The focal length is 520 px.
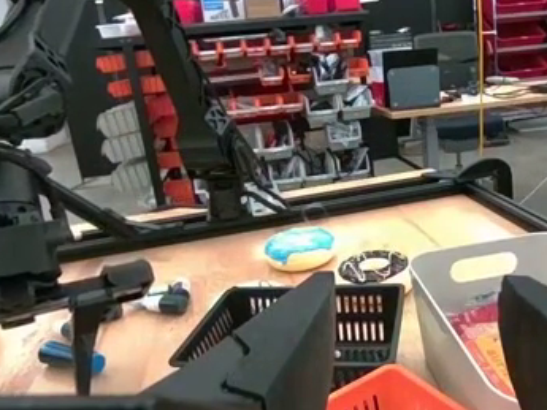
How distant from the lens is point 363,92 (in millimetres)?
2241

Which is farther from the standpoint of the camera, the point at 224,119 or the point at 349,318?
the point at 224,119

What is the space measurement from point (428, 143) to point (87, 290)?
90.48 inches

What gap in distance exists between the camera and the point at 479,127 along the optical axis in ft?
8.017

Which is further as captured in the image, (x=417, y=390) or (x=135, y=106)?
(x=135, y=106)

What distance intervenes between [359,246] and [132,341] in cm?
27.3

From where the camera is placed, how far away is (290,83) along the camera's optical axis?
2.274 metres

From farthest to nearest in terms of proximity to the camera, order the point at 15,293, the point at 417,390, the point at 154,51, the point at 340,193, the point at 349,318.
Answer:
the point at 340,193 → the point at 154,51 → the point at 349,318 → the point at 15,293 → the point at 417,390

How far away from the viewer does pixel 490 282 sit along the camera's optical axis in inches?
15.23

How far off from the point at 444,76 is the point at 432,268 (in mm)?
2332

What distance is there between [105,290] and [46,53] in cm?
19.6

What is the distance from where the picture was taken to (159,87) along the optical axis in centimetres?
252.5

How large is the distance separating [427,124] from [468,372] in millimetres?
2304

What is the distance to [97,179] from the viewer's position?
3847 millimetres

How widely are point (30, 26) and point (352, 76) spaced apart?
1.899 metres

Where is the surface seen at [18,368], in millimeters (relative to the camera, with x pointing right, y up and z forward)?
(-216, -141, 488)

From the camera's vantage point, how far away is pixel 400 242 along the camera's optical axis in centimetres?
61.1

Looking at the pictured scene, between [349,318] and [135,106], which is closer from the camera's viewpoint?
[349,318]

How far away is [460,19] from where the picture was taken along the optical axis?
443.5 centimetres

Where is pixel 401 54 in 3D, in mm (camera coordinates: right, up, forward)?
(556, 653, 2165)

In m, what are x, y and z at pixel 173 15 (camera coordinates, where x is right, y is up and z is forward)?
(-0.113, 0.223, 0.633)

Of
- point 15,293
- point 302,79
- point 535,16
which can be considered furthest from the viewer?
point 535,16

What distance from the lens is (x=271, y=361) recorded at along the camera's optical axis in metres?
0.068
